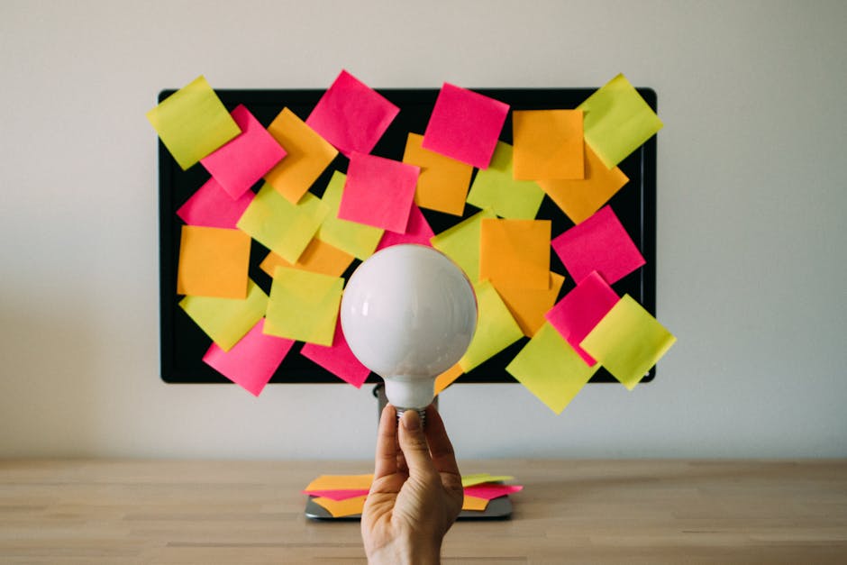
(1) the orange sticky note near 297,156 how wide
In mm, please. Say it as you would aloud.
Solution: Seventy-nine millimetres.
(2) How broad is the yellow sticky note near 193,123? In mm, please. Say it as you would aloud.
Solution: Seventy-six millimetres.
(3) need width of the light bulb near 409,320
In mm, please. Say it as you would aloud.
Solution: One hundred four millimetres.
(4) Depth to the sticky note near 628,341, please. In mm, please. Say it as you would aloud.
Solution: One thousand ninety-six millimetres.
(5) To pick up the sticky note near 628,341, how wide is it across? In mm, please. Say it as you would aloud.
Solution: Seventy-five millimetres.
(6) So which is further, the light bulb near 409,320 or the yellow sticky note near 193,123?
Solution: The yellow sticky note.
